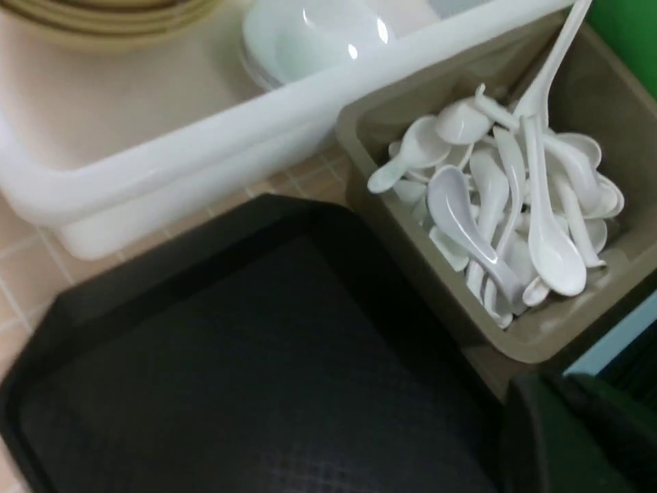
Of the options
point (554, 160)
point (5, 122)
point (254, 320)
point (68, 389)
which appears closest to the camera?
point (5, 122)

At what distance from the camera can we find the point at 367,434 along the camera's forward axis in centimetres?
44.8

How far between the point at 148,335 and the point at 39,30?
0.217 metres

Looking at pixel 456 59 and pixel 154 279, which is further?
pixel 456 59

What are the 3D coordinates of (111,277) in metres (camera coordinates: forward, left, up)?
(0.405, 0.142, -0.020)

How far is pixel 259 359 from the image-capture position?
17.59 inches

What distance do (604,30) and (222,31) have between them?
1.155 feet

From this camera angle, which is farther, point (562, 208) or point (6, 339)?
point (562, 208)

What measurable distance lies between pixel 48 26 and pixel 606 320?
0.458 metres

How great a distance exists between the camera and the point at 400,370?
0.479 m

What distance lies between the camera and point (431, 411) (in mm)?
472

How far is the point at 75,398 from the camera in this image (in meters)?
0.397

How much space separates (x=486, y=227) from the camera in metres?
0.499

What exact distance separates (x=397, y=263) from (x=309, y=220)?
3.08 inches

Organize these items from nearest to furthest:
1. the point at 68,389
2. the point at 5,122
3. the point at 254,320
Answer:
the point at 5,122
the point at 68,389
the point at 254,320

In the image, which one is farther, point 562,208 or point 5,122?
point 562,208

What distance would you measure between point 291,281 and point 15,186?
22.5 cm

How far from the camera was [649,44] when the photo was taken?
1.832 ft

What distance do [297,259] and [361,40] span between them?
211 millimetres

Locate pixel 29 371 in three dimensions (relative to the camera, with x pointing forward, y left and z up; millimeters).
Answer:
(384, 185, -78)

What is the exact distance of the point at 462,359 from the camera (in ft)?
1.596

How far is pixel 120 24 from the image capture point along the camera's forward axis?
1.377 ft

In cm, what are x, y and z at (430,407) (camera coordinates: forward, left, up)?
(47.3, -7.8, -12.3)
